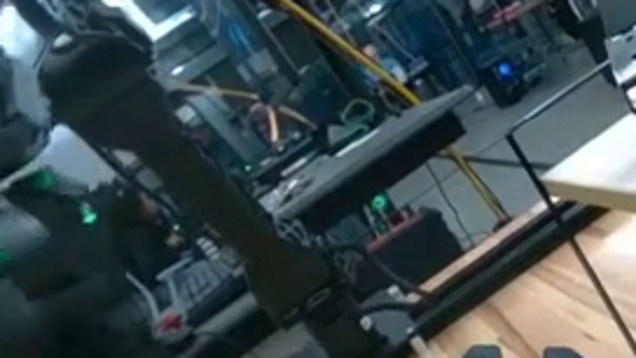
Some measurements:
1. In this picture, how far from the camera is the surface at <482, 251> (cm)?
82.0 centimeters
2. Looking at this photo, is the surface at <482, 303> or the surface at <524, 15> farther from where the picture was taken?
the surface at <524, 15>
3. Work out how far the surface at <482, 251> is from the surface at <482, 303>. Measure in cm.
10.1 centimeters
